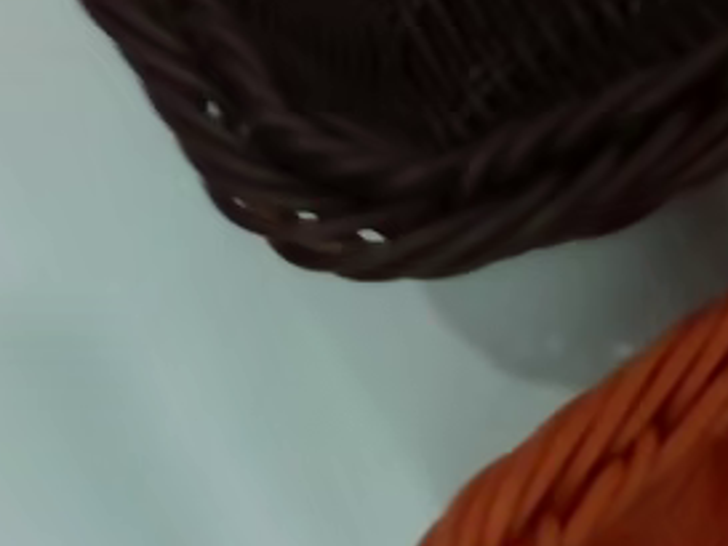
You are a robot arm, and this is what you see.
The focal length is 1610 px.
1. What's the distance between the spot at (566, 302) and the spot at (116, 312)? Answer in inches.
3.4
2. What's the depth of the spot at (254, 486) in this frame? Answer in inches.
11.7
3. What is the distance between the camera and the spot at (153, 62)? Answer in inches.
9.0
4. How far from the camera would you say the spot at (116, 312) is? Answer in inches.
12.2
5. What is the direct line distance between the spot at (521, 424) and the spot at (254, 486)? Answer in inches.
2.0
6. How much depth separates the spot at (260, 33) from the spot at (25, 374)? Answer in inches.
2.8
